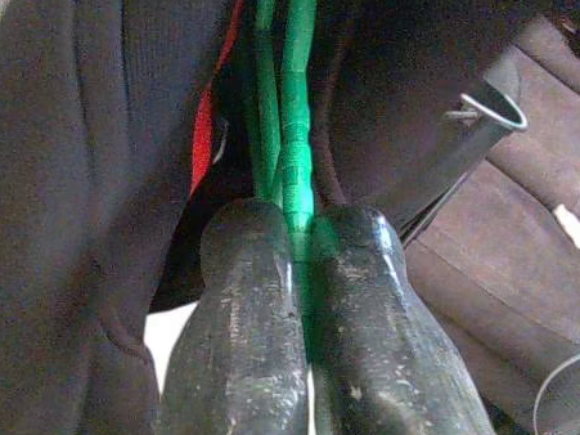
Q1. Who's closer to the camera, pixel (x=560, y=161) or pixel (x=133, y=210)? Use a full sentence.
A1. Of pixel (x=560, y=161) and pixel (x=133, y=210), the lower depth value goes to pixel (x=133, y=210).

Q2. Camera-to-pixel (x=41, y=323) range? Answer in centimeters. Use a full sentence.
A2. From the look of it, pixel (x=41, y=323) is 9.4 centimetres from the camera.

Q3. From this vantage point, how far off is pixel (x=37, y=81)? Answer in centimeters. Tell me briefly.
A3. The camera is separated from pixel (x=37, y=81) by 8.5 centimetres.

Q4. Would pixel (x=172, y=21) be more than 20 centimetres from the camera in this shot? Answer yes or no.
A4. No.

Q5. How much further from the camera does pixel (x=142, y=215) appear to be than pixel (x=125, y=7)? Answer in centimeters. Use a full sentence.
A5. The camera's distance to pixel (x=142, y=215) is greater than its distance to pixel (x=125, y=7) by 2.6 centimetres.

